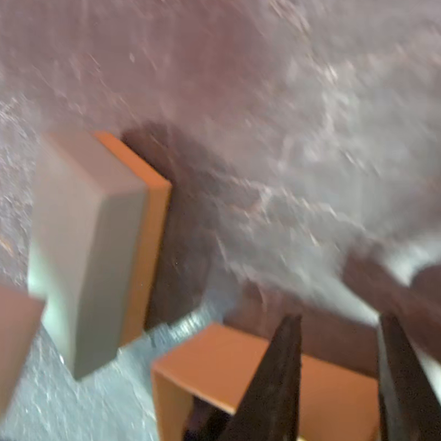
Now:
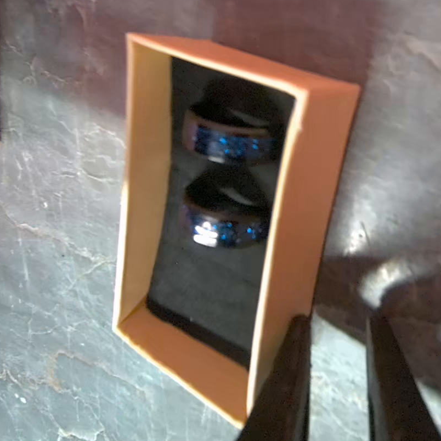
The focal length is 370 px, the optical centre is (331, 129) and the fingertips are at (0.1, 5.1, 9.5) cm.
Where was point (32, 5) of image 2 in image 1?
[208, 251]
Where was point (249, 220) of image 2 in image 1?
out of view
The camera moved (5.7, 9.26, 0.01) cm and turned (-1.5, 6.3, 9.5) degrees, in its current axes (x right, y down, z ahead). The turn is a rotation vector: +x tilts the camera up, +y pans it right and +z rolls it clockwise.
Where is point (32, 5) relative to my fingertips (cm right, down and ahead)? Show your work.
In image 1: (208, 251)
Lens distortion: small
Without the rotation = (208, 251) rotated by (1.5, -6.3, -9.5) degrees = (185, 268)
Shift in y = 268 - 5 = 263 px
Pixels from centre = 268 - 129 = 139 px
Depth = (focal length * move down - pixels from centre * move ahead) / shift = (370 * 9.26 - 139 * 0.01) / 263 = (3426.2 - 1.39) / 263 = 3424.81 / 263 = 13.0 cm
Right of the camera: about -10.5 cm
Down from the camera: about -4.1 cm
From the fingertips = (right, down, depth) - fingertips = (-10.5, -4.1, 13.0) - (0.1, 5.1, 9.5) = (-10.6, -9.2, 3.5) cm
Is that point where the fingertips would close? no
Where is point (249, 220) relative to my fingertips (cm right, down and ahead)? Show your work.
In image 1: out of view, so can't triangulate
Depth by eye: about 8.9 cm
Right of the camera = (x - centre x) * depth / focal length = (249 - 331) * 8.9 / 370 = -2.0 cm
Down from the camera = (y - centre y) * depth / focal length = (220 - 129) * 8.9 / 370 = 2.2 cm
From the fingertips = (right, down, depth) - fingertips = (-2.0, 2.2, 8.9) - (0.1, 5.1, 9.5) = (-2.1, -2.9, -0.6) cm
Is that point where the fingertips would close? no
